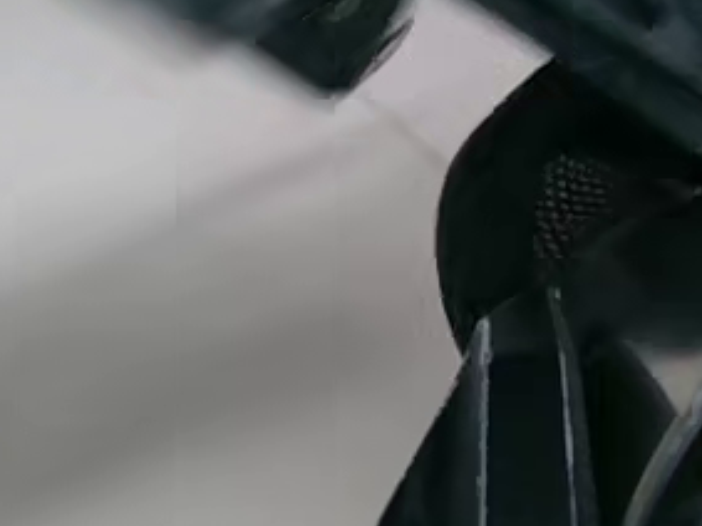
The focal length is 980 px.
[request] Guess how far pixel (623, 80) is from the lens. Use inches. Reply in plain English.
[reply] The depth is 3.4 in.
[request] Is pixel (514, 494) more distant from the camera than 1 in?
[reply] Yes
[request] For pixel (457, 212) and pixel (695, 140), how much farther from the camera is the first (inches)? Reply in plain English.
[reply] My estimate is 1.0 in.
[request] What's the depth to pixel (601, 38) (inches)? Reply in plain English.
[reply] I'd say 3.3 in.
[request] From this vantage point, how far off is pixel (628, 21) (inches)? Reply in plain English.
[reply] Its depth is about 3.2 in.
